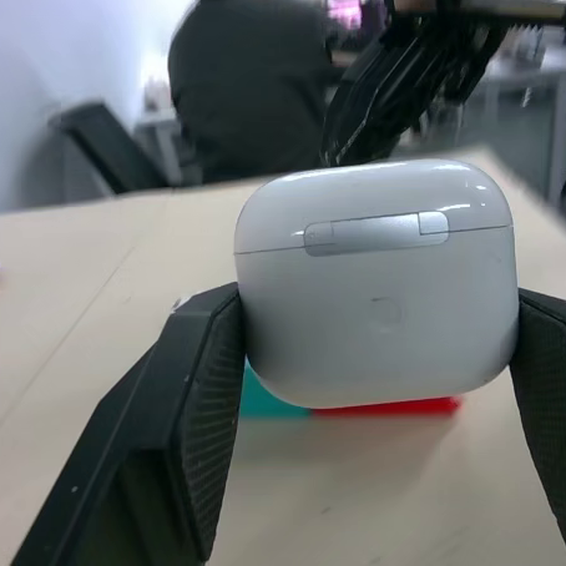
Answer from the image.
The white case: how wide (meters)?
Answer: About 0.051 meters.
